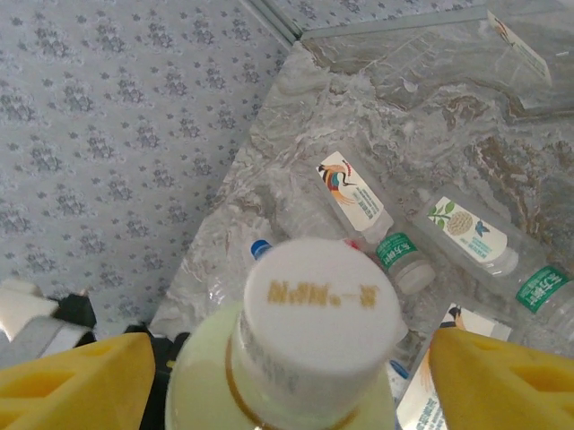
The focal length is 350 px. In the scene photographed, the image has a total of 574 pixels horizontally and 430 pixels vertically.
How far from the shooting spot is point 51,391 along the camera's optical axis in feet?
0.23

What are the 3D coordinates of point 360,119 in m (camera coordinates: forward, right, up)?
(0.541, 0.111, 0.148)

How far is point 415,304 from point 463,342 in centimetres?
33.1

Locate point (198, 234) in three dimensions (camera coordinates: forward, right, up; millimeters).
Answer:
(730, -187, -39)

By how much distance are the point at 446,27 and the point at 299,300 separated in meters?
0.56

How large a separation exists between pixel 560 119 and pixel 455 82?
0.14 metres

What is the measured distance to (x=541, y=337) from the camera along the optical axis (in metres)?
0.30

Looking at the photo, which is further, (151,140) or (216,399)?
(151,140)

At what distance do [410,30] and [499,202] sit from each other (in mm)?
326

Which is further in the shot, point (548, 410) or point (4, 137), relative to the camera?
point (4, 137)

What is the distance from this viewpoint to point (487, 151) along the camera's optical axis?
1.291 ft

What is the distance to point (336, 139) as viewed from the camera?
0.56m

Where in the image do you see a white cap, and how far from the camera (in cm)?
(324, 300), 6.5 cm

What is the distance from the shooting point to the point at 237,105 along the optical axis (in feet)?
2.52

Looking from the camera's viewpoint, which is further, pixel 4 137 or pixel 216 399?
pixel 4 137

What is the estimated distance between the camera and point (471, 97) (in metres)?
0.43

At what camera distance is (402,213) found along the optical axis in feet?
1.44

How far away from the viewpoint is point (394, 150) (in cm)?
47.8
